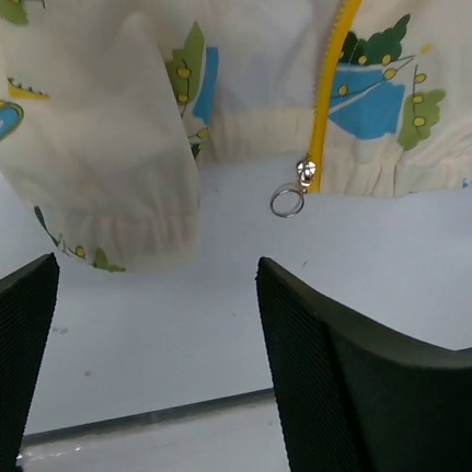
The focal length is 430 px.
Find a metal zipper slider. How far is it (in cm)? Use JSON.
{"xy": [307, 168], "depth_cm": 25.4}
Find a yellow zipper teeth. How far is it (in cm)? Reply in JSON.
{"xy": [350, 11], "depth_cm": 20.2}
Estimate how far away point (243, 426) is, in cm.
33.7
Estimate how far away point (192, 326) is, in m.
0.288
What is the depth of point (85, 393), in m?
0.289
